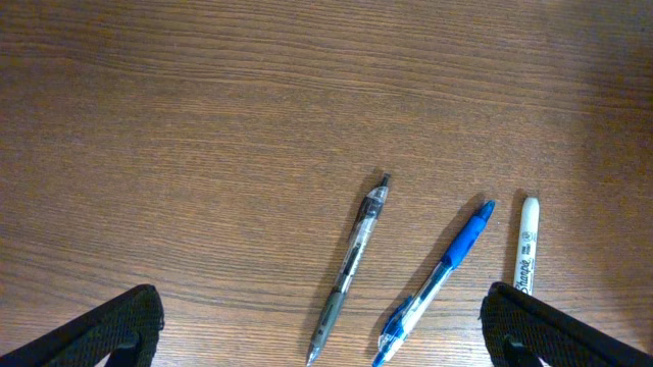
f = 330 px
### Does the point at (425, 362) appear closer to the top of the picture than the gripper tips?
no

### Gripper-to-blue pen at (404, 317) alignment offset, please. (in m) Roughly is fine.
0.05 to the right, 0.11 down

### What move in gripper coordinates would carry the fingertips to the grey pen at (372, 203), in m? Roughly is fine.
0.03 to the right, 0.04 down, 0.13 forward

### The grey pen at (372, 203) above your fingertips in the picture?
yes

